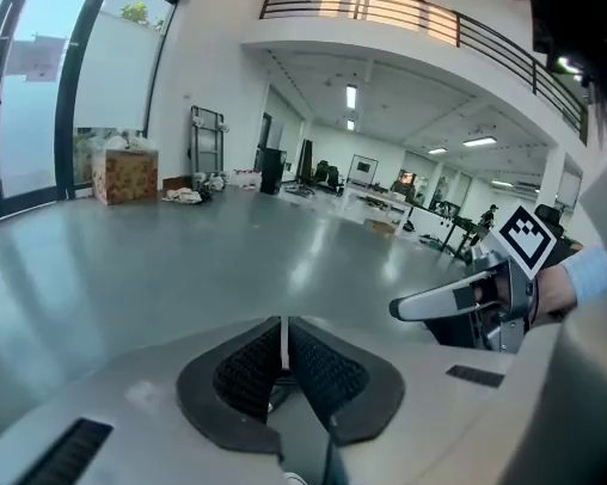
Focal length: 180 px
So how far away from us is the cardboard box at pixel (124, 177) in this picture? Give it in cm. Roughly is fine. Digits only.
113
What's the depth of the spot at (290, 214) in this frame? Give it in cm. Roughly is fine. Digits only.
210
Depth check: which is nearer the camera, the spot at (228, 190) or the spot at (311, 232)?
spot at (311, 232)
